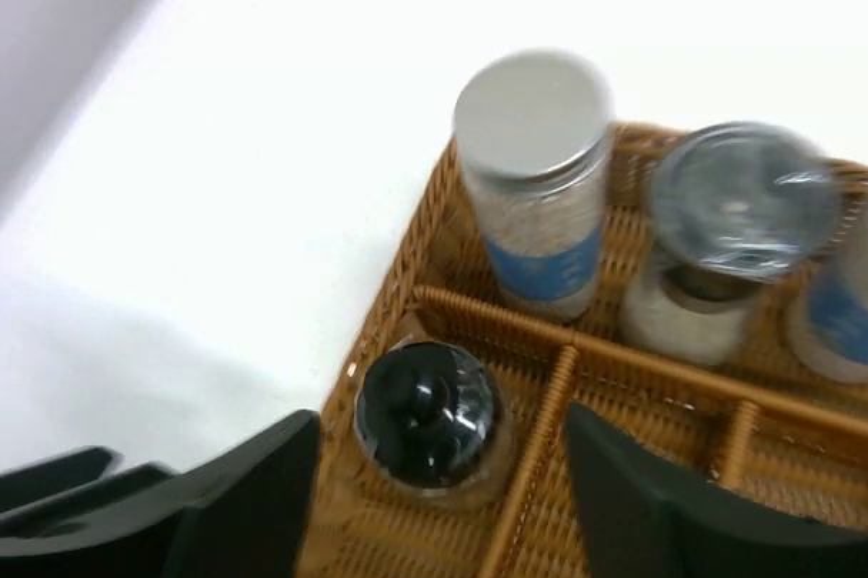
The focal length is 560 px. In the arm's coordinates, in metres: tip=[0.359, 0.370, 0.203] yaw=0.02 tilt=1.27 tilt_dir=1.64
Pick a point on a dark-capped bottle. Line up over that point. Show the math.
Dark-capped bottle: at (429, 413)
Where the gripper would land: (486, 472)
Offset right in the picture ≈ -0.016 m
Offset up in the picture ≈ 0.016 m
Picture right, in the arm's axes = (cos(yaw), sin(yaw)) = (cos(0.02), sin(0.02)) = (1.000, 0.020)
Picture up, in the arm's axes = (-sin(yaw), cos(yaw)) = (-0.020, 1.000)
Move = offset right × picture right + offset up × picture up = -0.016 × (1.000, 0.020) + 0.016 × (-0.020, 1.000) = (-0.016, 0.016) m
New position = tip + move = (0.359, 0.370) + (-0.016, 0.016) = (0.343, 0.386) m
Distance to move = √((-0.016)² + 0.016²) = 0.023 m
Lined up to begin with (within 0.02 m)? 0.023 ≥ 0.02, so no
